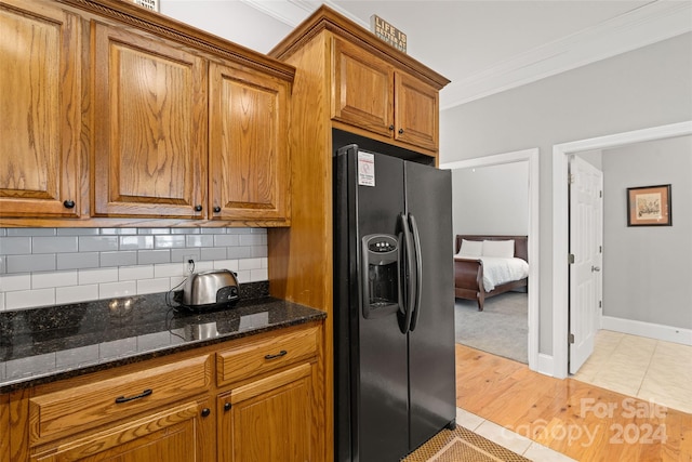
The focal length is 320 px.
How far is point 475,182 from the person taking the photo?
7637mm

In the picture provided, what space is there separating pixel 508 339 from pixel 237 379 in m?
3.50

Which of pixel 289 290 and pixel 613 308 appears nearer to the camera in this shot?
pixel 289 290

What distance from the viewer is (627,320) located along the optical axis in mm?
3984

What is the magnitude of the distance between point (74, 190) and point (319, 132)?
1.06 metres

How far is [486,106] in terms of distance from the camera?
3.35 m

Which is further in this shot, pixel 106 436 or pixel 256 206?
pixel 256 206

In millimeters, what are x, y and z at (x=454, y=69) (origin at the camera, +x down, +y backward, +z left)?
(-1616, -3252, -1090)

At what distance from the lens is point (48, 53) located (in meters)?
1.20

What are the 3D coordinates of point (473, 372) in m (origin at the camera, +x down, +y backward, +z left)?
(1.31, -3.01, -1.18)

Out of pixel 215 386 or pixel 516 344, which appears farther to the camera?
pixel 516 344

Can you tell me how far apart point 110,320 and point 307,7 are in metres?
2.28

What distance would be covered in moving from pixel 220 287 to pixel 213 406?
0.56 m

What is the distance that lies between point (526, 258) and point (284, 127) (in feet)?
21.0

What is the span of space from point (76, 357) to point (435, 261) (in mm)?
1758

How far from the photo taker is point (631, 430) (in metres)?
2.13

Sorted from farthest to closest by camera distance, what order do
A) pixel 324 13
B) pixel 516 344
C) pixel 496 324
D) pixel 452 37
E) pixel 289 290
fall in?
pixel 496 324
pixel 516 344
pixel 452 37
pixel 289 290
pixel 324 13

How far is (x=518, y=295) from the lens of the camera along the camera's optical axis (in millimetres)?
6203

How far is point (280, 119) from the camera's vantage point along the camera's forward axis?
1.84m

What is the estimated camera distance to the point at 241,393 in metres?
1.37

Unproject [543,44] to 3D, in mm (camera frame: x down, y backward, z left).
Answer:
(-1618, -2820, -1716)

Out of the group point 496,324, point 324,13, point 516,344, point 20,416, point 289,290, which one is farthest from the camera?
point 496,324

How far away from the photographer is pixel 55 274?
1.42 meters
